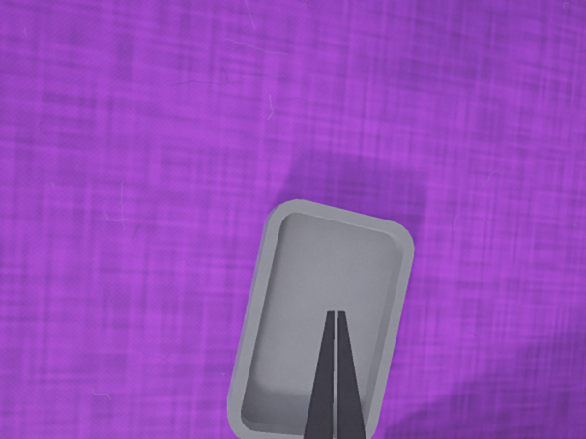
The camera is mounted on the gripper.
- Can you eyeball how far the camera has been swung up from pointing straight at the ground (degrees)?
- 11°
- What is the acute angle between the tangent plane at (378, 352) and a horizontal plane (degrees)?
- 85°
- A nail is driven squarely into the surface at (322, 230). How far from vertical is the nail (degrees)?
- 0°
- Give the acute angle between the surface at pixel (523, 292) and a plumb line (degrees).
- 90°
